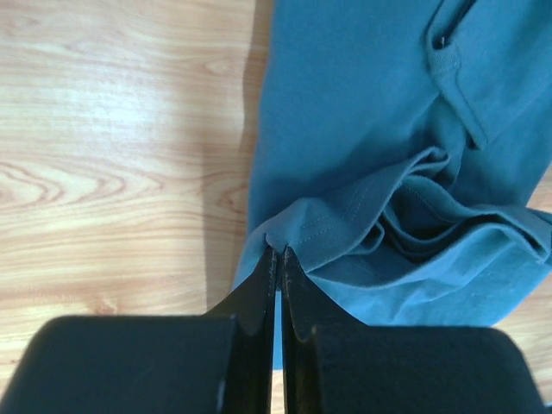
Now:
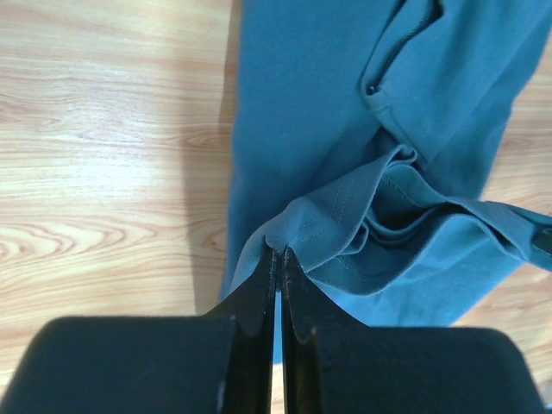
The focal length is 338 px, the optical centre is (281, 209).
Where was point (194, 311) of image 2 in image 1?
[204, 285]
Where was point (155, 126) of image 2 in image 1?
[165, 41]
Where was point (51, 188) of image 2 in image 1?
[31, 117]
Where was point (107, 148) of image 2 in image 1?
[103, 68]
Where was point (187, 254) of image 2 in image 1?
[199, 214]
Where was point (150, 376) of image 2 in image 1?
on the gripper
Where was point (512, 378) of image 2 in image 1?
on the gripper
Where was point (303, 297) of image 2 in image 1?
on the gripper
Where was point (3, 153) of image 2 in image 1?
out of view
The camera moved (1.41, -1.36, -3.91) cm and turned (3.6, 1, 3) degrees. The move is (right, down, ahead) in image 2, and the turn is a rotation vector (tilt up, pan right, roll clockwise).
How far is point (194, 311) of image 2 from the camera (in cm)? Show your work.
Same point in image 1: (204, 285)
Lens distortion: small
Corrected for the turn = (204, 285) rotated by (-3.6, -1, -3) degrees = (201, 312)
Parallax in x = 201 - 194 = 7 px, too small to triangulate
Depth by eye ≈ 25.3 cm
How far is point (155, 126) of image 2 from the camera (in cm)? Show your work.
Same point in image 1: (165, 41)
Lens distortion: small
Corrected for the turn = (165, 41) rotated by (-3.6, -1, -3) degrees = (154, 72)
Parallax in y = 72 - 126 = -54 px
Pixels from centre = 72 - 209 = -137 px
Depth = (focal length × move down - pixels from centre × move ahead) / parallax = (338 × (-1.36) - (-137) × (-3.91)) / (-54) = (-459.68 - 535.67) / (-54) = -995.35 / (-54) = 18.4 cm
